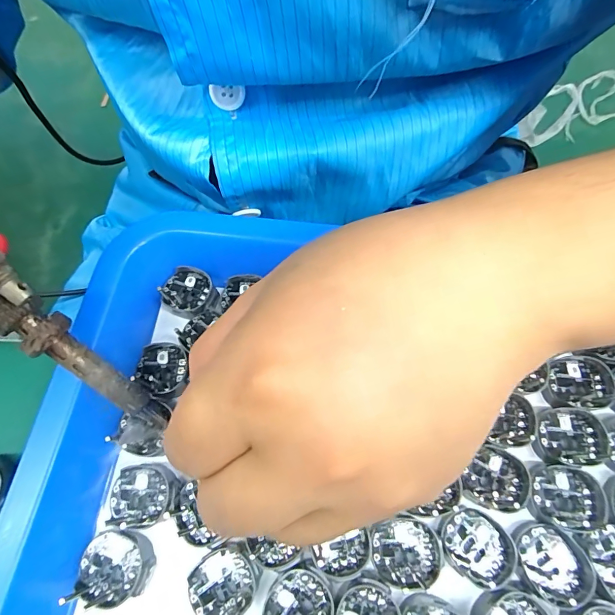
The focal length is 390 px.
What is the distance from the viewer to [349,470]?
8.6cm

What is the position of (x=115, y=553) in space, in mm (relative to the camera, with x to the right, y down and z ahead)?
(-80, 103, 162)

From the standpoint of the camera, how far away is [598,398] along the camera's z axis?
0.180 m

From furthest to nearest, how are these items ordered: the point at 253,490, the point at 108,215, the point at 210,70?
1. the point at 108,215
2. the point at 210,70
3. the point at 253,490

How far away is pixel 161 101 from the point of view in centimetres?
22.8

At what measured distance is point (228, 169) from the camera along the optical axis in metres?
0.214

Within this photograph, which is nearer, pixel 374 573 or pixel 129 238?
pixel 374 573

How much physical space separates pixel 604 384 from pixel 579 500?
5.5 centimetres

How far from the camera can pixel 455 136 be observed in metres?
0.223

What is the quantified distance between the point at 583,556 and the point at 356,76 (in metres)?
0.233

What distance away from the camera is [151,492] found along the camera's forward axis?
17.1 cm

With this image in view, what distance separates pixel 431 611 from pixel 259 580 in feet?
0.227

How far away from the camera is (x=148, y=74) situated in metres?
0.230

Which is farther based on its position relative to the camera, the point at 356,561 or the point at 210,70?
the point at 210,70

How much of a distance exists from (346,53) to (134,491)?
0.219 m

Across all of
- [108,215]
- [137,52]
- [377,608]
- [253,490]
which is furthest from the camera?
[108,215]

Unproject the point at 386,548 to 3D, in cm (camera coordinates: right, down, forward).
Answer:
(3.3, 10.0, 16.1)

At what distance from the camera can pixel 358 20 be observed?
16.4 centimetres

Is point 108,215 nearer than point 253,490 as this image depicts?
No

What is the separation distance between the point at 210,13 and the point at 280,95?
0.230 feet

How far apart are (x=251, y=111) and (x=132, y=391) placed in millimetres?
168

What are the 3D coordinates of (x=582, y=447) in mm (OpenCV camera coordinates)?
(124, 63, 174)

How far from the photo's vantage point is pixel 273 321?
94 mm
